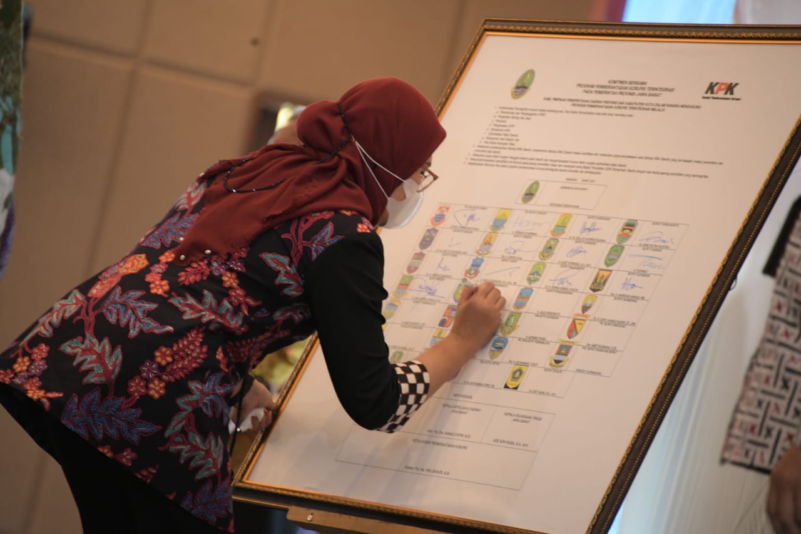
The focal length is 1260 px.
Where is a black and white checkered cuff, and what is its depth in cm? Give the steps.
Pixel: (408, 393)
Edges: (393, 431), (419, 362)
Size in pixels = √((419 − 393)² + (431 − 362)²) = 74 px
True size ≈ 11.7 cm
Distance from the camera = focal length × true size ÷ size in pixels = 1260 × 11.7 ÷ 74 = 199.2 cm
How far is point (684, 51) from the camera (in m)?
2.176
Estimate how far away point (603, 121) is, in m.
2.195
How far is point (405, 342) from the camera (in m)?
2.201
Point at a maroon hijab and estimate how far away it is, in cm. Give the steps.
Pixel: (319, 167)
Edges: (174, 248), (432, 109)
Size in pixels = √((432 − 174)² + (248 − 109)²) = 293 px
True size ≈ 44.8 cm
Distance from the camera = focal length × true size ÷ size in pixels = 1260 × 44.8 ÷ 293 = 192.7 cm
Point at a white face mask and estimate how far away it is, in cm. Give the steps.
Pixel: (392, 205)
Edges: (354, 139), (411, 219)
Size in pixels = √((411 − 354)² + (219 − 139)²) = 98 px
True size ≈ 16.3 cm
Distance from the camera = focal length × true size ÷ size in pixels = 1260 × 16.3 ÷ 98 = 209.6 cm
